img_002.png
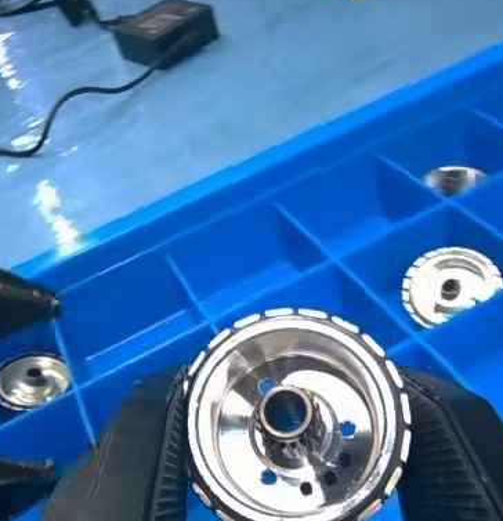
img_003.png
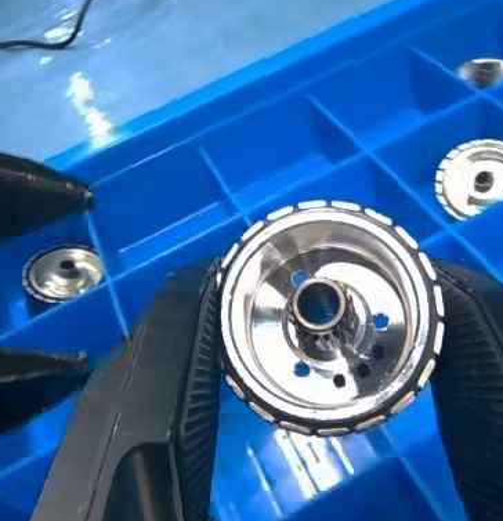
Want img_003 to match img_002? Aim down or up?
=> up
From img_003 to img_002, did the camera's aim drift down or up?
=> up
